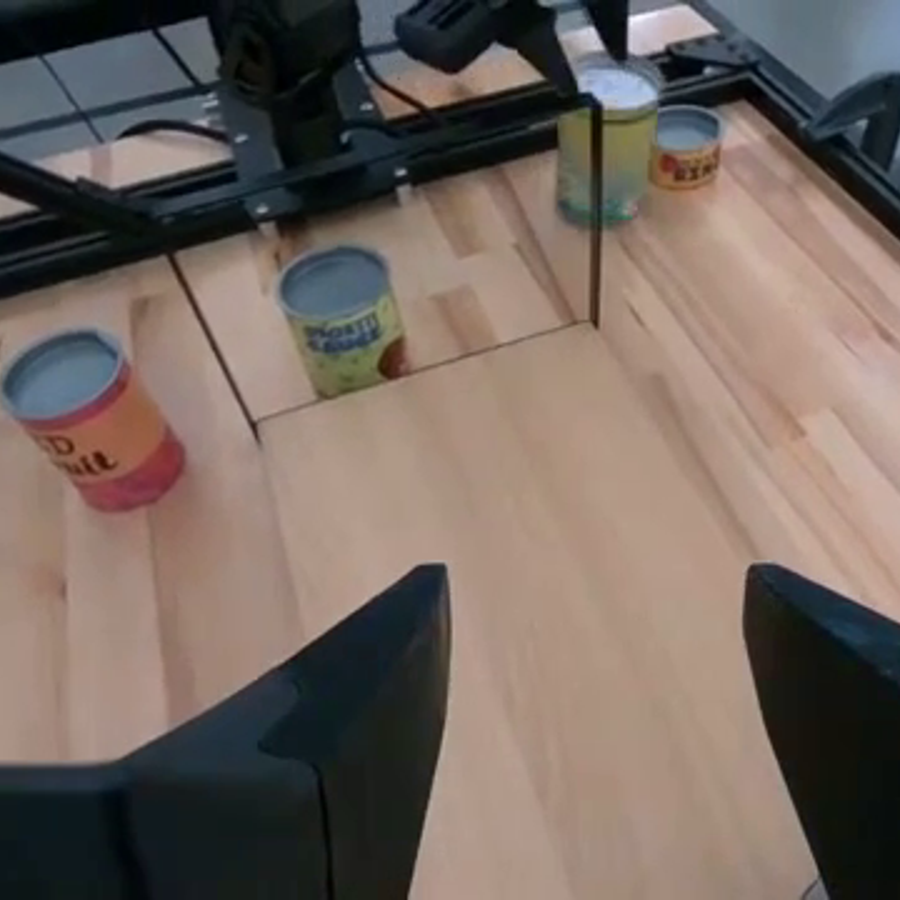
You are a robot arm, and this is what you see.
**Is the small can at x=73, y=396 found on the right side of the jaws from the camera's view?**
No

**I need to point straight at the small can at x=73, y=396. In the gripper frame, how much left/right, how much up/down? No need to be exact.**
Left 25 cm, then down 6 cm.

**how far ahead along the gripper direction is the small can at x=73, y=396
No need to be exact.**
Approx. 30 cm.

